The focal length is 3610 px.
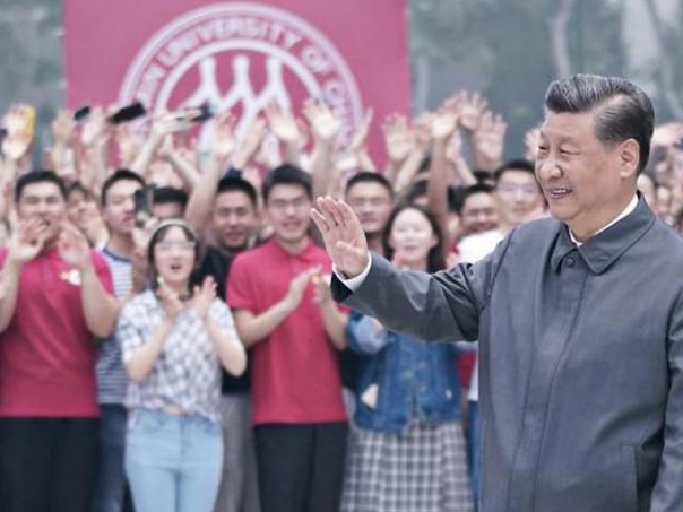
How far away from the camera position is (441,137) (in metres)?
15.7

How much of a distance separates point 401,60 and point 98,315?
6186 millimetres

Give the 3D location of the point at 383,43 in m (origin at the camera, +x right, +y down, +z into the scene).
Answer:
(0.23, -1.15, 19.52)

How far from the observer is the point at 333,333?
1413 centimetres

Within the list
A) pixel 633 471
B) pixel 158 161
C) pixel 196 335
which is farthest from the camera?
pixel 158 161

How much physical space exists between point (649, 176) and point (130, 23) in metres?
3.43

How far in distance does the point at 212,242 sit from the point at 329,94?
4.44 m

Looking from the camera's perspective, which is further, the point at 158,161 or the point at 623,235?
the point at 158,161

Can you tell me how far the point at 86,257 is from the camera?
1346 cm

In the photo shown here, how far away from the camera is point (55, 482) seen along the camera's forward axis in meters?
13.7

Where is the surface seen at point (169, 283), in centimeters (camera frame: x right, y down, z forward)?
(-65, 10, 1369)

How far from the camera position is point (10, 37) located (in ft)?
65.4

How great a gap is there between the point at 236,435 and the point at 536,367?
7.12m

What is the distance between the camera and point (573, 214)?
738 cm

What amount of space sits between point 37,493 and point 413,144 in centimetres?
415

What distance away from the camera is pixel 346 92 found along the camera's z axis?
63.6ft

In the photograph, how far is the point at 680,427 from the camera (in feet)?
23.5

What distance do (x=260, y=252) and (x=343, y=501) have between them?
105cm

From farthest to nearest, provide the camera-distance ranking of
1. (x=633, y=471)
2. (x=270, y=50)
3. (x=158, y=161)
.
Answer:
1. (x=270, y=50)
2. (x=158, y=161)
3. (x=633, y=471)

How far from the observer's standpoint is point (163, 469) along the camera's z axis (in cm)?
1366

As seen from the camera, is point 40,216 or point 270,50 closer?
point 40,216

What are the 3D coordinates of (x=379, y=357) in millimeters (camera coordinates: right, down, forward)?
(149, 399, 14149)

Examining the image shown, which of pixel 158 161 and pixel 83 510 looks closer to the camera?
pixel 83 510
